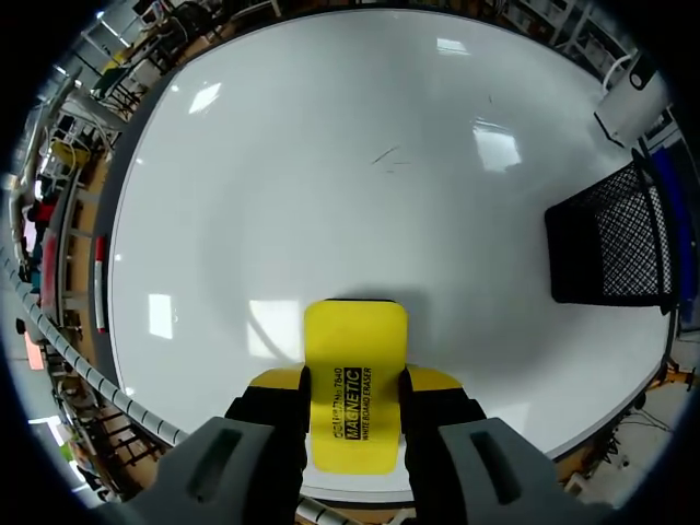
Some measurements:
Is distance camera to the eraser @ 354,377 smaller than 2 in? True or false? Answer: false
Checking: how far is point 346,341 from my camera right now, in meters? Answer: about 0.098 m
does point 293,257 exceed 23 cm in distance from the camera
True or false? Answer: false
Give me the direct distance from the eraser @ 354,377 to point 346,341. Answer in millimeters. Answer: about 17 mm
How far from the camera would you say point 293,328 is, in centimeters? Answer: about 13.9 cm
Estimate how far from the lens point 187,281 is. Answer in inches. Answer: about 6.0 in
